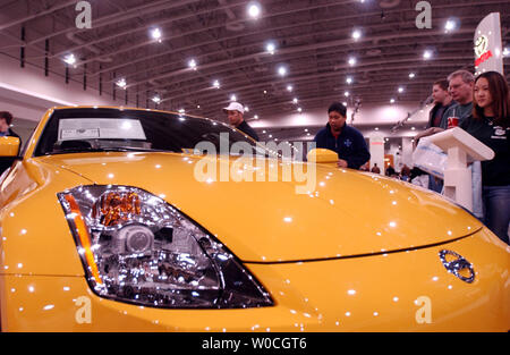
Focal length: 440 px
The estimated depth of the car windshield at pixel x=136, y=133 from the camera is 2.10 m.
Between the car hood at pixel x=282, y=208 and the car windshield at pixel x=136, y=133, the distance is 1.08 m.
The camera sees the car hood at pixel x=282, y=208 at a depth of 1.29 m.
In the real scene, the spot at pixel x=201, y=302 and the spot at pixel x=122, y=222 are separated by 0.31 m, point to point.
Of the spot at pixel x=122, y=222 and the spot at pixel x=477, y=113, the one farther from the camera is the spot at pixel x=477, y=113.
The photo places the spot at pixel x=201, y=302 at a depth of 1.10 m.
From the viewpoint of this photo, the spot at pixel x=350, y=261 is 1.15 m away.
